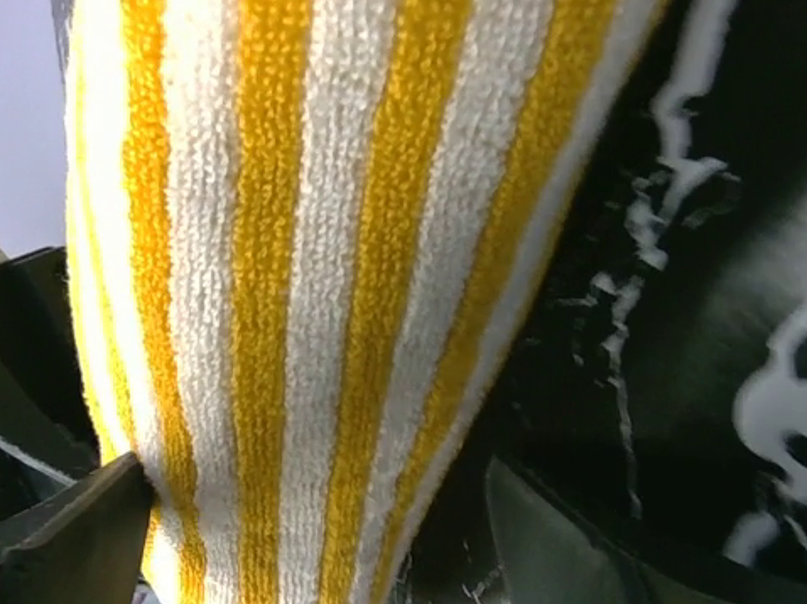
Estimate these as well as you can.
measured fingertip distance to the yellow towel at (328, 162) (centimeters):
7.7
